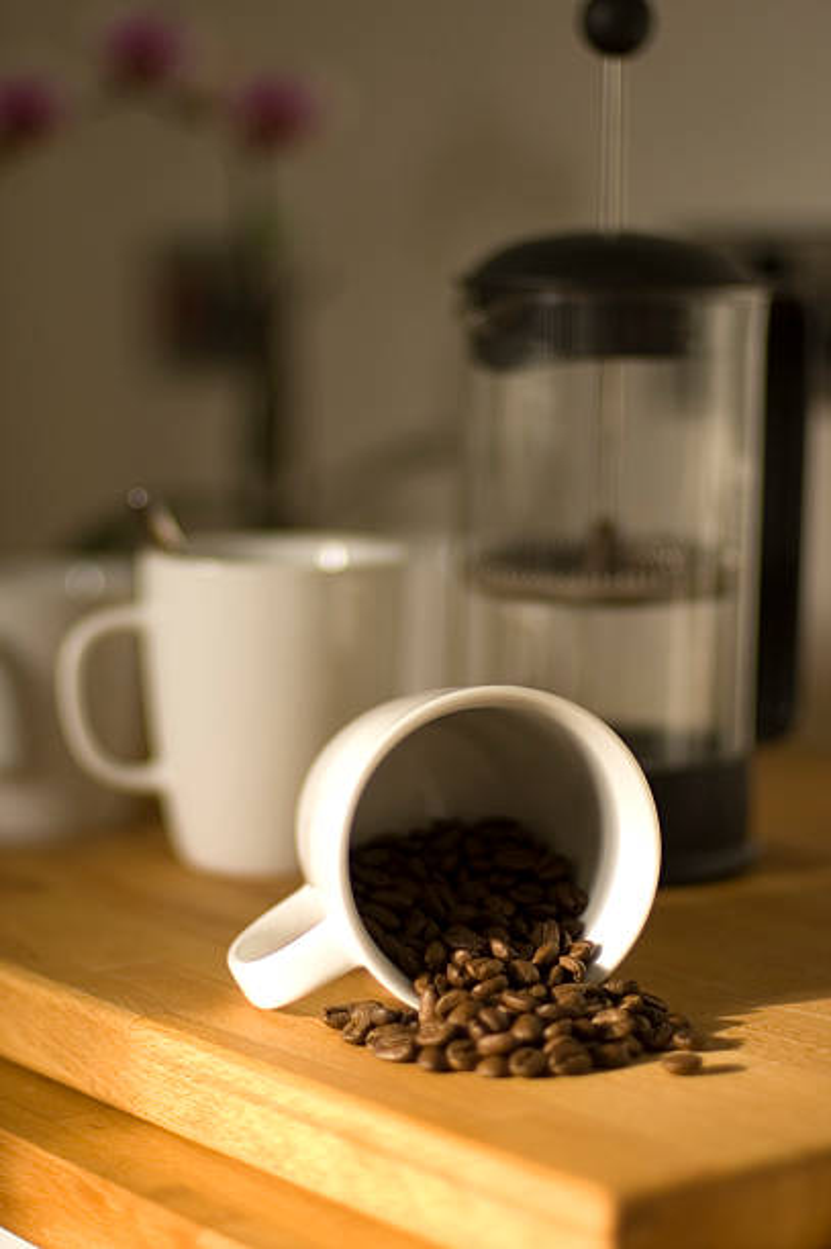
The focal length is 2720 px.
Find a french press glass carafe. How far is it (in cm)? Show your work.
Pixel: (623, 509)
Edges: (587, 233), (678, 876)
Apparent size = sqrt((678 - 587)^2 + (876 - 233)^2) = 649 px
Real size ≈ 22.0 cm
Distance from the camera = focal length * real size / apparent size = 2720 * 22.0 / 649 = 92.2 cm
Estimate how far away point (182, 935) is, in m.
0.829
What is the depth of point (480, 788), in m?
0.818
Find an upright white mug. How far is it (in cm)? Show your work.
Pixel: (246, 680)
Edges: (164, 811), (339, 533)
Apparent size = sqrt((339 - 164)^2 + (811 - 533)^2) = 328 px
Real size ≈ 10.6 cm
Distance from the camera = focal length * real size / apparent size = 2720 * 10.6 / 328 = 87.9 cm
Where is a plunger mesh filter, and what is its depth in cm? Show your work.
Pixel: (603, 570)
Edges: (470, 570), (727, 570)
Apparent size = 727 - 470 = 257 px
Real size ≈ 8.5 cm
Distance from the camera = focal length * real size / apparent size = 2720 * 8.5 / 257 = 90.0 cm
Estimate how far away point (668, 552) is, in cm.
91.4
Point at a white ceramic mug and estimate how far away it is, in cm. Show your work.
Pixel: (466, 784)
Edges: (229, 952), (633, 760)
Apparent size = sqrt((633 - 229)^2 + (952 - 760)^2) = 447 px
Real size ≈ 12.7 cm
Distance from the camera = focal length * real size / apparent size = 2720 * 12.7 / 447 = 77.3 cm
